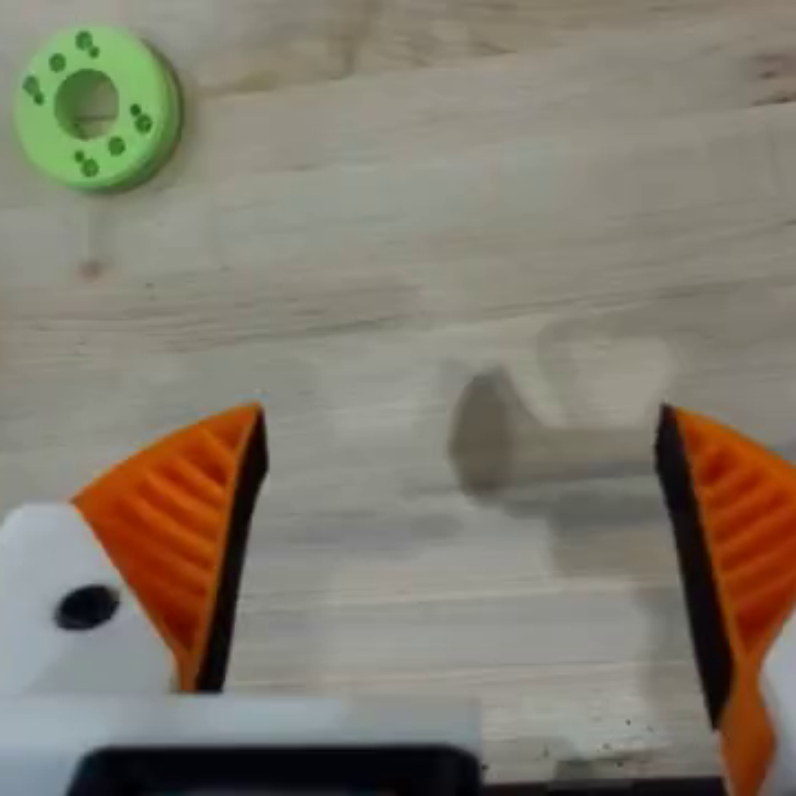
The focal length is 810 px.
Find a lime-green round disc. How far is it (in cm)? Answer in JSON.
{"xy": [105, 162], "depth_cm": 43.6}
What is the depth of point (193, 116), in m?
0.451
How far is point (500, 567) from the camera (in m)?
0.429
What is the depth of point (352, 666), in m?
0.440
